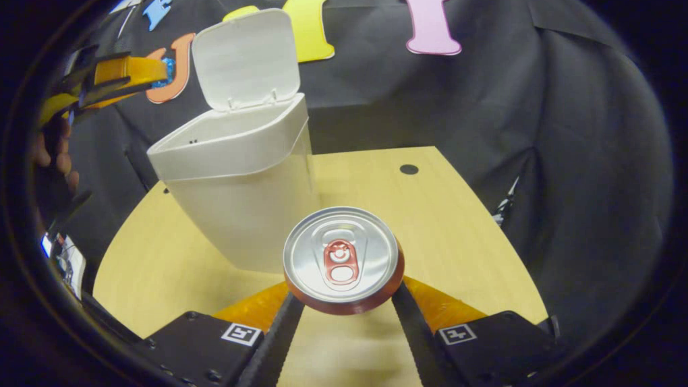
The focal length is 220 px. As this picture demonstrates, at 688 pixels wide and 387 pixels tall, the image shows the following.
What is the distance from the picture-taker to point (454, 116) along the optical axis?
60.2 centimetres

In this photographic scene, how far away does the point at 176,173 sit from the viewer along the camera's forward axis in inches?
8.22

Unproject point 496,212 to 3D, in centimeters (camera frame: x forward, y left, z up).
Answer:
(92.1, -79.6, -12.0)

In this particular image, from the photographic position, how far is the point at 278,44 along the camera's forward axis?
25.0 cm

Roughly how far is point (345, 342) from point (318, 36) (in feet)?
2.645

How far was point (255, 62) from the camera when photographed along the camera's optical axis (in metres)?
0.273

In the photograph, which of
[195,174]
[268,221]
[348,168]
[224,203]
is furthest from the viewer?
[348,168]

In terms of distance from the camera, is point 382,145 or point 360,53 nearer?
point 360,53

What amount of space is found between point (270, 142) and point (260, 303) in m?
0.171

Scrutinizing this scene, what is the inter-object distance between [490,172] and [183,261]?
103.7 cm

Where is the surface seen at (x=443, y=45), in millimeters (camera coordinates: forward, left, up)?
(423, -283, 479)

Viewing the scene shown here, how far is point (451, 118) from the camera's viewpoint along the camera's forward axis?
61.0 centimetres

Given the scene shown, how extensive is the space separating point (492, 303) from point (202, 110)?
0.994 meters

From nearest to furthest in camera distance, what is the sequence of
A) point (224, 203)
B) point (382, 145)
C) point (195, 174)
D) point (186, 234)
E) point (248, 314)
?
point (248, 314)
point (195, 174)
point (224, 203)
point (186, 234)
point (382, 145)

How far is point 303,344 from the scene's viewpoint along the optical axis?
0.253m

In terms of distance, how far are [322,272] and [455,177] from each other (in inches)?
22.73

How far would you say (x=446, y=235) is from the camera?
0.405 metres

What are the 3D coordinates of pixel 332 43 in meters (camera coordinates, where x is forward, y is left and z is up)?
(0.474, 0.036, 0.487)

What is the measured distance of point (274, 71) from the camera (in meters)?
0.288

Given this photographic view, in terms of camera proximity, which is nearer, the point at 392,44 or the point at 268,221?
the point at 268,221

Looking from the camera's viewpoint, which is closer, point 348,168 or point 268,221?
point 268,221

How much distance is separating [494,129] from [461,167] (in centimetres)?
21.0

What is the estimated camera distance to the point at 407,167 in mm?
618
